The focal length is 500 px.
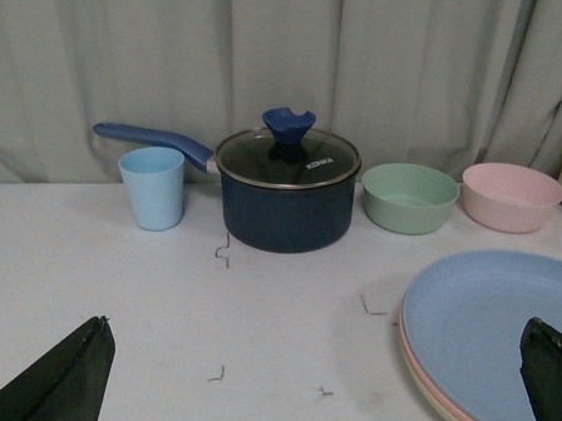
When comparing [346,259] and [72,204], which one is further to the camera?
[72,204]

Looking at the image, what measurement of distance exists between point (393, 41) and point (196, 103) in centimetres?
25.4

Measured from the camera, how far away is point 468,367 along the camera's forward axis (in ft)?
1.373

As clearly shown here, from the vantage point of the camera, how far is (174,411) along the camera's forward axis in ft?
1.260

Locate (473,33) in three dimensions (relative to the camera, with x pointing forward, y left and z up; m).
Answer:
(0.607, -0.230, 0.212)

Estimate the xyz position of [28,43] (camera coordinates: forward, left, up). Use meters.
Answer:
(0.575, 0.297, 0.197)

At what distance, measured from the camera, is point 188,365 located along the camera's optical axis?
426 millimetres

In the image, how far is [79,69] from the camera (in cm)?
61.1

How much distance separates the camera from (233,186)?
1.816 ft

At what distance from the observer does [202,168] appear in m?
0.622

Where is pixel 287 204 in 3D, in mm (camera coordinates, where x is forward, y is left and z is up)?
(534, -7, 6)

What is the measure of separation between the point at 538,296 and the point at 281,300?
0.822ft

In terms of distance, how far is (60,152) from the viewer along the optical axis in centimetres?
67.5

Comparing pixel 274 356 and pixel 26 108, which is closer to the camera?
pixel 274 356

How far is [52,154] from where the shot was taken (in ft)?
2.222

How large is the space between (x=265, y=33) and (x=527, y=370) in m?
0.551

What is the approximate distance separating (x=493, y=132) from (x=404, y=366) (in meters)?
0.391

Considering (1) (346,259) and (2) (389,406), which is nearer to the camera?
(2) (389,406)

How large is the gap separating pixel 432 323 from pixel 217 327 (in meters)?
0.196

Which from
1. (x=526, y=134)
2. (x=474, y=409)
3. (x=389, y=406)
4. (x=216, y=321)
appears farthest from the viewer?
(x=526, y=134)

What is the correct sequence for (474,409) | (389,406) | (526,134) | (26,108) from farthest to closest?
1. (526,134)
2. (26,108)
3. (389,406)
4. (474,409)

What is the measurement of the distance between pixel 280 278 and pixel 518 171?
37.9 cm

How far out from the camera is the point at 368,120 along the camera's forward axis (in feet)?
2.163
